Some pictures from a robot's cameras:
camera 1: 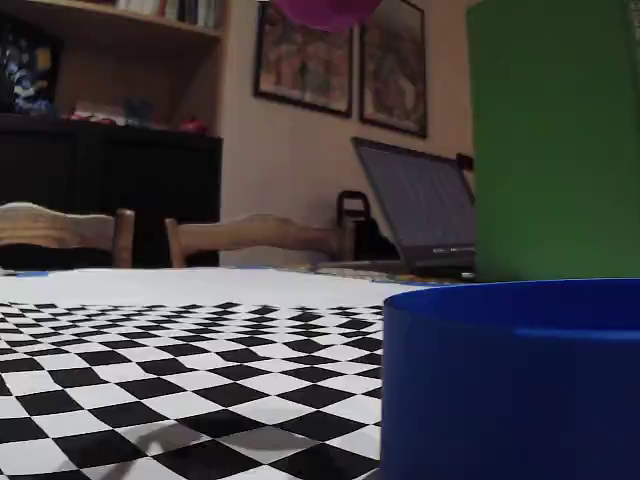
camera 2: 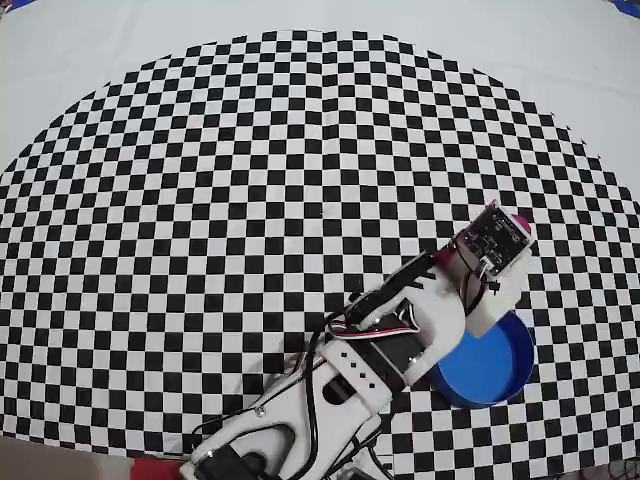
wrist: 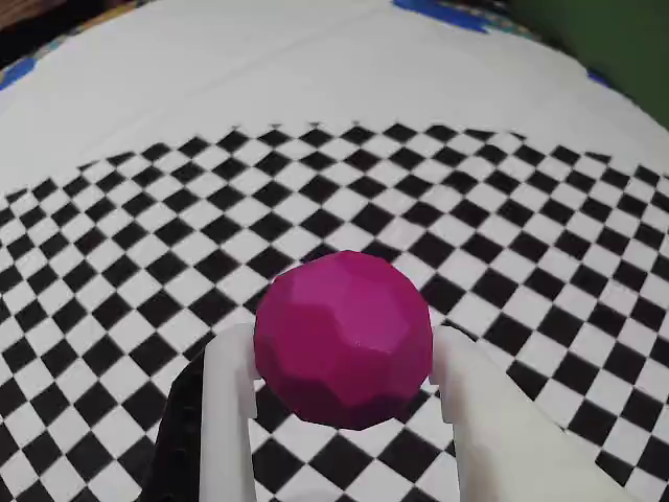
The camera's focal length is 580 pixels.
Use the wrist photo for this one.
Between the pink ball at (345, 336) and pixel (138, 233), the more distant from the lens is pixel (138, 233).
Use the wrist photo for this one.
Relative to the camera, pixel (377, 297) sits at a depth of 10.7 centimeters.
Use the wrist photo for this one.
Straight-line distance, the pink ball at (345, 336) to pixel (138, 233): 24.5 centimeters.
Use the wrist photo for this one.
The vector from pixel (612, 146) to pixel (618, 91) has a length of 10.0 centimeters.
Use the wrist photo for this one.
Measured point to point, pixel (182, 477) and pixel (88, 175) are 32.9 centimeters apart.
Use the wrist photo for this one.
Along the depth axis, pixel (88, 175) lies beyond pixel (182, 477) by 27.0 centimeters.
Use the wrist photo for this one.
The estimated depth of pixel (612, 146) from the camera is 38.8 centimeters.
